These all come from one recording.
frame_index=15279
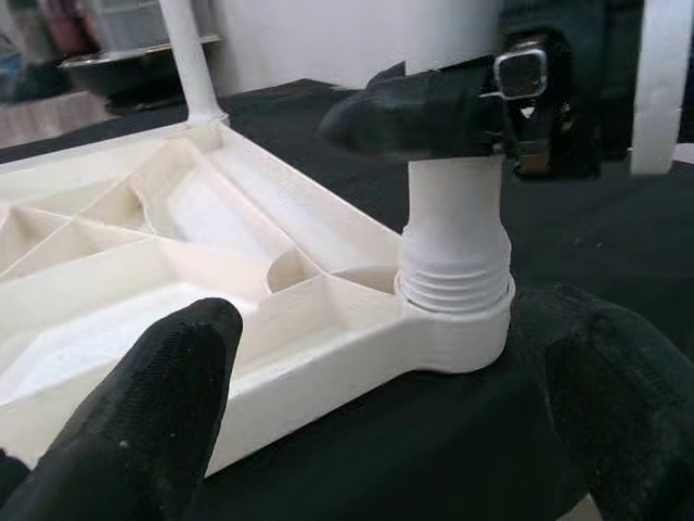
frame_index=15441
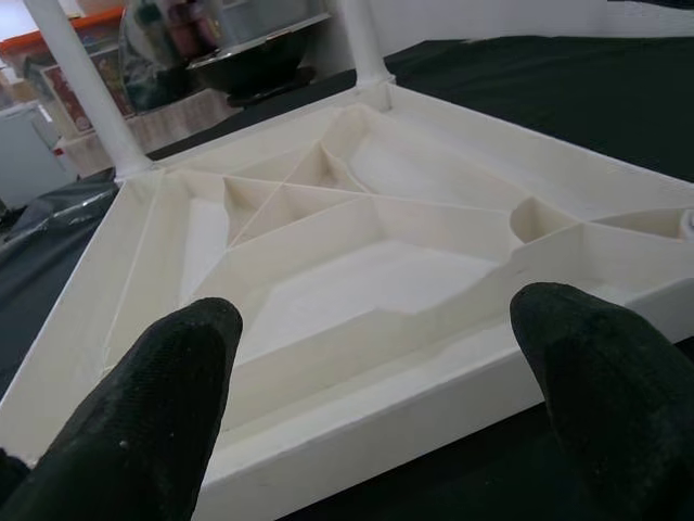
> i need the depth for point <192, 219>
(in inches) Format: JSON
{"estimate_in": 14.5}
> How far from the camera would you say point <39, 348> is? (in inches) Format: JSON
{"estimate_in": 7.5}
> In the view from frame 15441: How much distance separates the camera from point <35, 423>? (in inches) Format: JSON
{"estimate_in": 6.7}
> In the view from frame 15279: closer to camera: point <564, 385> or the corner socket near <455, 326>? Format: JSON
{"estimate": "point <564, 385>"}
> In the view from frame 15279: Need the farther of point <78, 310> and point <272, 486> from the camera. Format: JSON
{"estimate": "point <78, 310>"}
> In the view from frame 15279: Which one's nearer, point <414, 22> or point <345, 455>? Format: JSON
{"estimate": "point <414, 22>"}
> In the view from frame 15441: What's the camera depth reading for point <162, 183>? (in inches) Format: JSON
{"estimate_in": 15.5}
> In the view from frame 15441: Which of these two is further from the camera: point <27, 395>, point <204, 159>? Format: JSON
{"estimate": "point <204, 159>"}
